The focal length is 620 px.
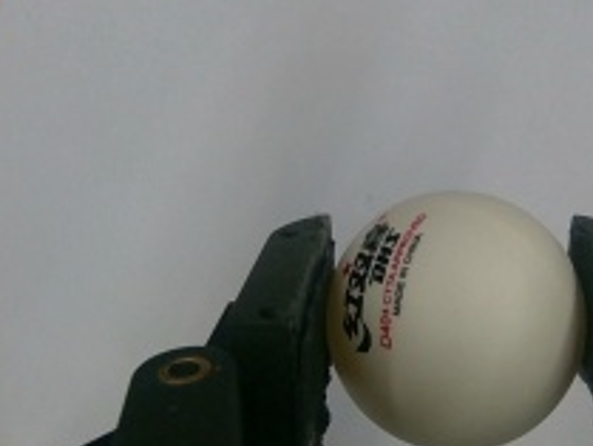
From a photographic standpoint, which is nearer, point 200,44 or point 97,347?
point 97,347

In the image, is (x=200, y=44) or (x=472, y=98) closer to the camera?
(x=472, y=98)

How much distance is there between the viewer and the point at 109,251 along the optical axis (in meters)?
0.33

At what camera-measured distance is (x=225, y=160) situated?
0.32 meters

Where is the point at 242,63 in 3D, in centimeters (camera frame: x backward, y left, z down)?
(-33.2, 2.7, -8.3)

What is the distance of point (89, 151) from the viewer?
346 millimetres

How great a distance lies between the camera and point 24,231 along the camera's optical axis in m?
0.34

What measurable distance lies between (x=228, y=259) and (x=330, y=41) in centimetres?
12.3

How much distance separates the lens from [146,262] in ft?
1.04

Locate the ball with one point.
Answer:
(455, 319)

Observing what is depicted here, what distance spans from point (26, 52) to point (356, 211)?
21.9 centimetres

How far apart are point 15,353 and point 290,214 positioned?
152 millimetres

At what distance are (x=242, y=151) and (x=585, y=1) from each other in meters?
0.18

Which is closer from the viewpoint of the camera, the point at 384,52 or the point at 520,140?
the point at 520,140

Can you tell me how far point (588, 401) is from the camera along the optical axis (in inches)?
9.31

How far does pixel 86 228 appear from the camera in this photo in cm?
33.4

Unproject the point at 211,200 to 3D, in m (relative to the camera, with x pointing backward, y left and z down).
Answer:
(-0.316, 0.040, -0.011)

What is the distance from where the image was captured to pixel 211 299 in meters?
0.30
